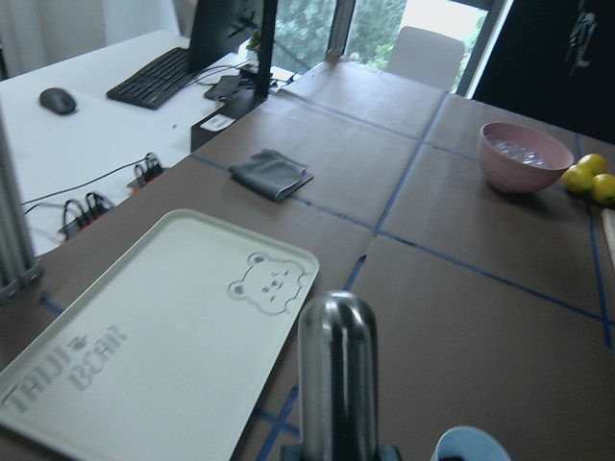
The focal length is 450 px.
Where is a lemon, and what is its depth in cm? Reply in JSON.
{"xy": [594, 162], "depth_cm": 88.1}
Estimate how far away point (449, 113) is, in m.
1.05
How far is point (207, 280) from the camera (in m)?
0.58
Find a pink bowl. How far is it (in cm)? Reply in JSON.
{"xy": [550, 153], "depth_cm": 85.7}
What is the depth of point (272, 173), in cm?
75.8
